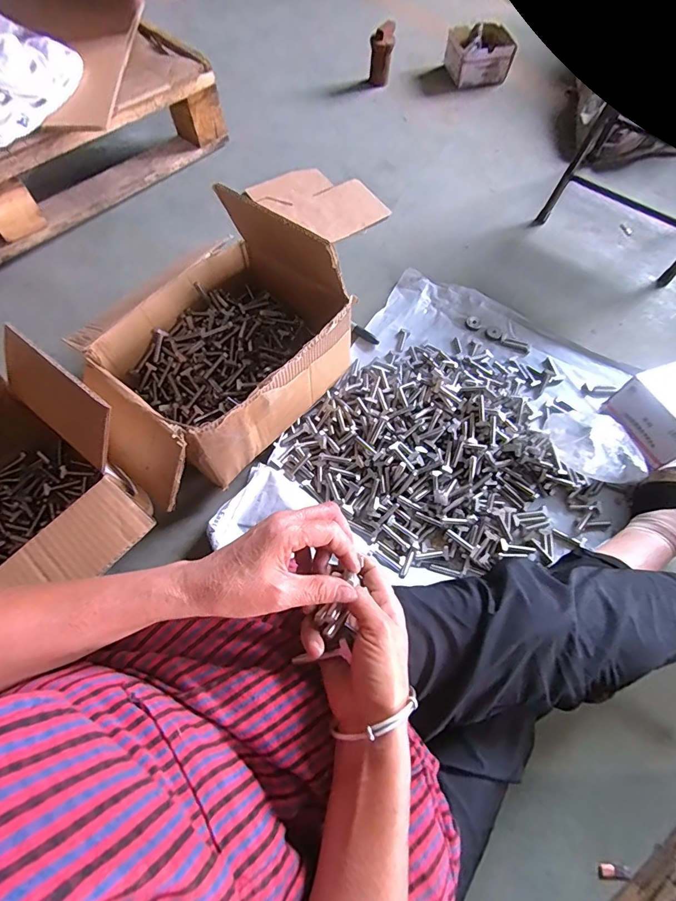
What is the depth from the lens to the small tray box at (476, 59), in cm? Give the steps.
Edge pixels: (444, 55), (515, 55)
Real size parallel to the image plane ≈ 20.9 cm
Size in the image = 515 - 444 = 71 px
Focal length ≈ 420 px
Distance = focal length * real size / size in the image = 420 * 20.9 / 71 = 123.6 cm
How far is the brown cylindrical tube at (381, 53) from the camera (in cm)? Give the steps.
Edge pixels: (384, 22), (381, 87)
Real size parallel to the image plane ≈ 18.5 cm
Size in the image = sqrt((384 - 381)^2 + (87 - 22)^2) = 65 px
Distance = focal length * real size / size in the image = 420 * 18.5 / 65 = 119.5 cm
